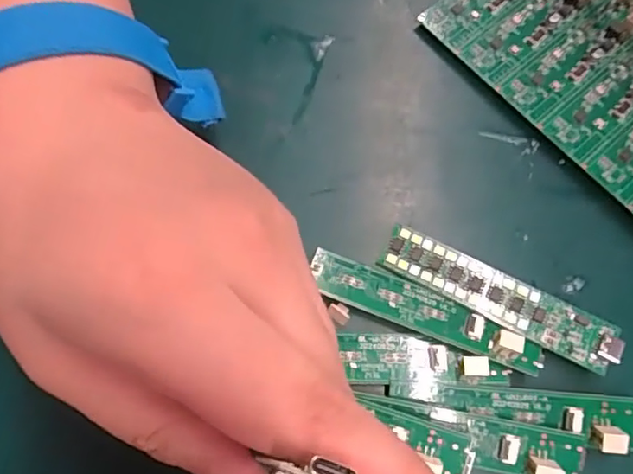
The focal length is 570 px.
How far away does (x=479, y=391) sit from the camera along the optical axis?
18.6cm

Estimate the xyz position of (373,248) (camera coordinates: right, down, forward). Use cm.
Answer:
(2.1, 0.4, 20.6)

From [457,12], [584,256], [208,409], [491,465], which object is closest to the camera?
[208,409]

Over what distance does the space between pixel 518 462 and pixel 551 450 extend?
1.1 centimetres

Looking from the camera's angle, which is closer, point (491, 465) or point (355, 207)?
point (491, 465)

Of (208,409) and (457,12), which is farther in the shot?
(457,12)

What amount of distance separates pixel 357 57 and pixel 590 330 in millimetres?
136

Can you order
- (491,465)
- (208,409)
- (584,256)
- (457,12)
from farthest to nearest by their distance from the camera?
1. (457,12)
2. (584,256)
3. (491,465)
4. (208,409)

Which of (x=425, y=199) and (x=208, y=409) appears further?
(x=425, y=199)

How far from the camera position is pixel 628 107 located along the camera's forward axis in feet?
0.71

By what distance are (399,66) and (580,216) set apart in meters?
0.09

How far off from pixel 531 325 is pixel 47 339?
14.9 centimetres

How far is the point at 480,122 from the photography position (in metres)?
0.22

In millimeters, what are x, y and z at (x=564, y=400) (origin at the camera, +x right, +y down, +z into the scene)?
(82, 54, 187)

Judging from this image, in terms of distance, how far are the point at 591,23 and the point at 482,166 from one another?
7.8 centimetres

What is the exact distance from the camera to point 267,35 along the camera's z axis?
0.760ft

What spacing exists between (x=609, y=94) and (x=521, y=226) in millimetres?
64

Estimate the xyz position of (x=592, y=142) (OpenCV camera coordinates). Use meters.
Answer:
(0.105, -0.036, 0.214)

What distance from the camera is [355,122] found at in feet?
0.72

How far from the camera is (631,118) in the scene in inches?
8.53

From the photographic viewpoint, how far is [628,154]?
21.1 cm

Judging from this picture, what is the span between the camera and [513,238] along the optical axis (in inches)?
8.28

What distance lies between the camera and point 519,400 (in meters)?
0.19
